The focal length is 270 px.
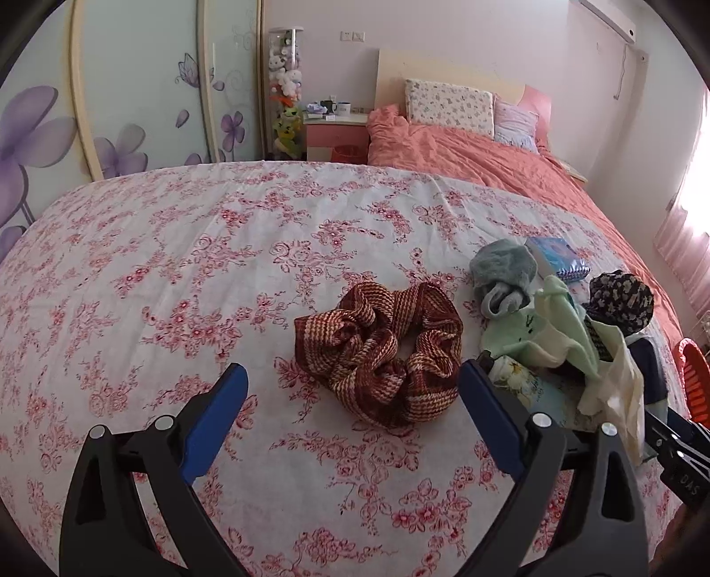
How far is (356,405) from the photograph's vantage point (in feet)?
0.379

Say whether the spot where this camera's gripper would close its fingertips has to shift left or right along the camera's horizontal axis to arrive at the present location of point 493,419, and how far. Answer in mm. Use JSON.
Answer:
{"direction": "right", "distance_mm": 48}

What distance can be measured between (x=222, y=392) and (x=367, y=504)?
8.6cm

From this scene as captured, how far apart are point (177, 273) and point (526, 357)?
0.849 ft

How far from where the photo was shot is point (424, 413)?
114 millimetres

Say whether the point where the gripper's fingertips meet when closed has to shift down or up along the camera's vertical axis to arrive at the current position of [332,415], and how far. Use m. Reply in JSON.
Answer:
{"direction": "down", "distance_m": 0.031}

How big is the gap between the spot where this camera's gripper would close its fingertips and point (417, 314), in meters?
0.050

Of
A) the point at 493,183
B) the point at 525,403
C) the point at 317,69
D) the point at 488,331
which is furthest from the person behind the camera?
the point at 317,69

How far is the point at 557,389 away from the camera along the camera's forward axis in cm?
12.9

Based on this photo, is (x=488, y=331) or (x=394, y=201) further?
(x=394, y=201)

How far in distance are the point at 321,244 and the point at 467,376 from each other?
16.1cm

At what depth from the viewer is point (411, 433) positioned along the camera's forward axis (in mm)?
127

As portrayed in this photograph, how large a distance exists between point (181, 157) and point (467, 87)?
189.7 centimetres

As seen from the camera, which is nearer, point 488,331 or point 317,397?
point 317,397

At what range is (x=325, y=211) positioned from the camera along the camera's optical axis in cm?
26.1

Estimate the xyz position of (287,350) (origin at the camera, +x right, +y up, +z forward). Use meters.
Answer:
(-0.039, -0.036, 0.157)

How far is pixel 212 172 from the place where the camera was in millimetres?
329

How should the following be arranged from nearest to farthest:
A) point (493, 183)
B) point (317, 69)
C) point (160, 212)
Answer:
point (160, 212) < point (493, 183) < point (317, 69)

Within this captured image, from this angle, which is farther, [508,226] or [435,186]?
[435,186]

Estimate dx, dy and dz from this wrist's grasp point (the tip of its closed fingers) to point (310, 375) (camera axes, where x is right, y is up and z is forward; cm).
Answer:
(-2.2, -1.0, 0.6)

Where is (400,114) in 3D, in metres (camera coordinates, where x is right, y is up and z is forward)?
(0.328, 1.228, 1.614)

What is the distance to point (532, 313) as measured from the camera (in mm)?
178

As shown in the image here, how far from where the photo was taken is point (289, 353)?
6.14 inches

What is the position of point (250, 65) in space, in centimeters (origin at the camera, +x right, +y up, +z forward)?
(-72.8, 159.4, 135.2)

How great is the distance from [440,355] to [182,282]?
19.1 cm

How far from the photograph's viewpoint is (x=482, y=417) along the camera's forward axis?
0.282 ft

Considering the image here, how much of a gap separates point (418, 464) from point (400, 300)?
0.093 meters
